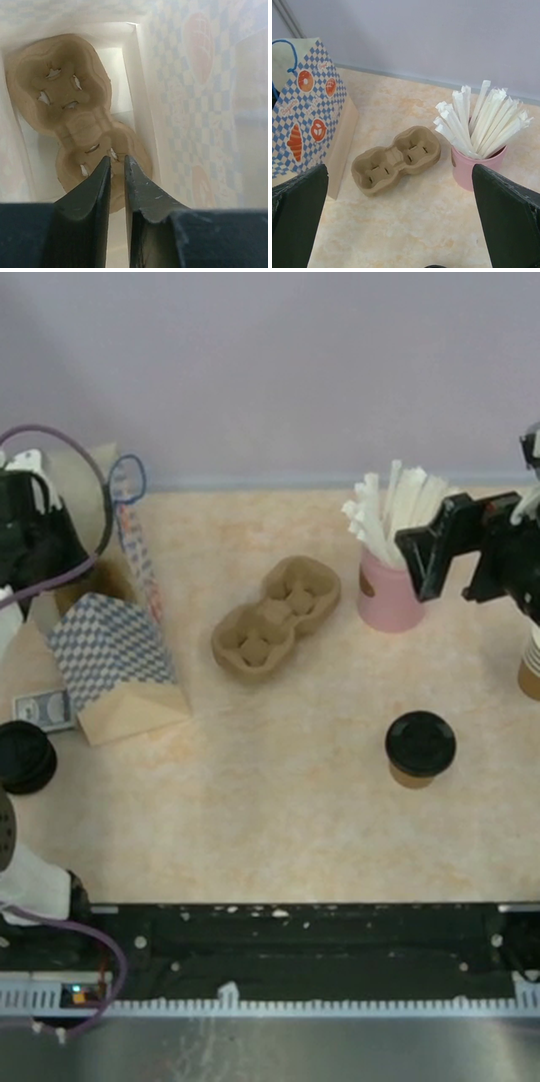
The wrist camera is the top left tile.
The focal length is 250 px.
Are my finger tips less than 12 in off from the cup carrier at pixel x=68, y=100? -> Yes.
